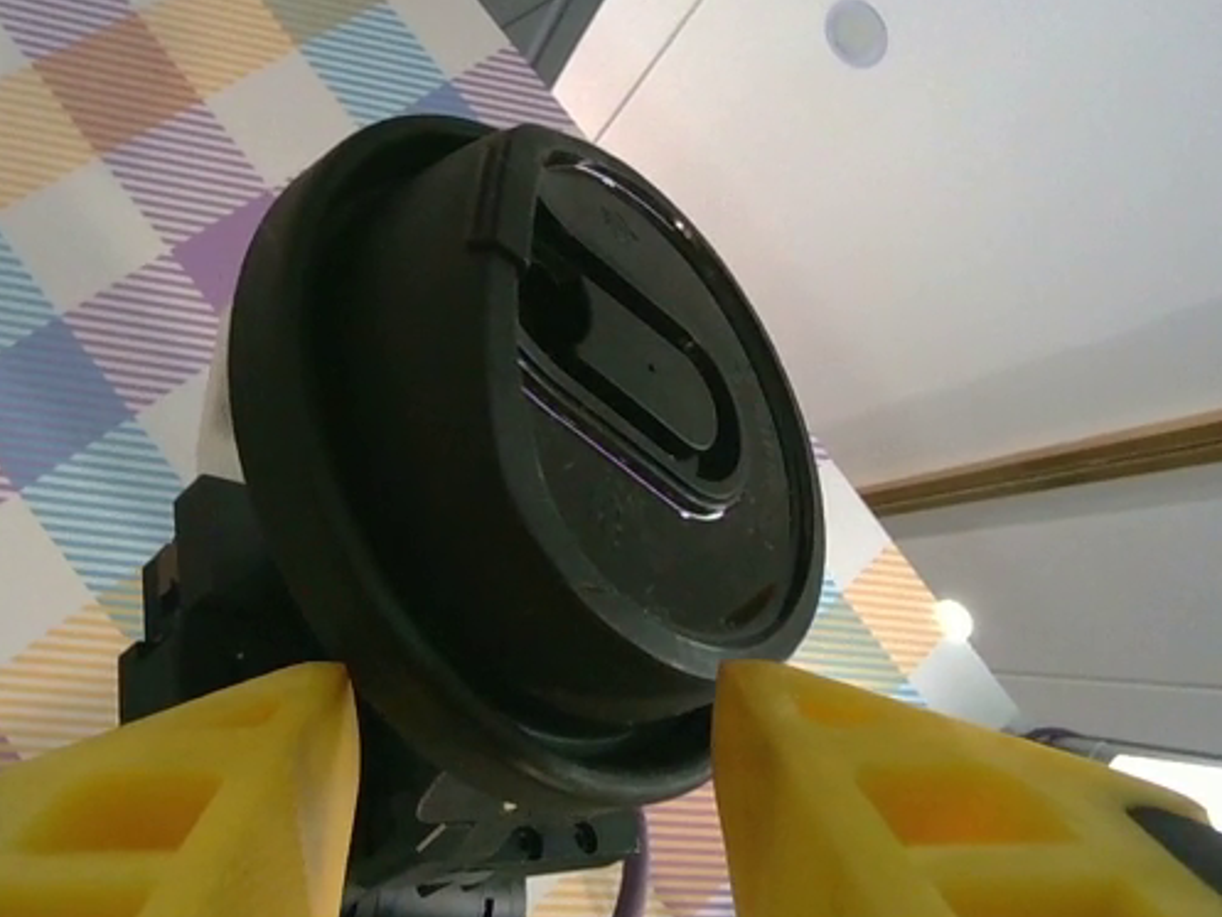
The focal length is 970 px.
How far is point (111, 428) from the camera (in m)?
0.666
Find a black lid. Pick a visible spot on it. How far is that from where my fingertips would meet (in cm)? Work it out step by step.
Where the fingertips would meet: pixel (532, 712), depth ≈ 9.3 cm
Black lid: pixel (551, 588), depth ≈ 8.6 cm
Forward = object depth − fingertip depth = 8.6 − 9.3 = -0.7 cm
Right of the fingertips ≈ 0.2 cm
Down from the fingertips ≈ -1.4 cm
Total distance = √(forward² + right² + down²) = √((-0.7)² + 0.2² + (-1.4)²) = 1.6 cm
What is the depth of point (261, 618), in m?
0.156
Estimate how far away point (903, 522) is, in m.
2.618
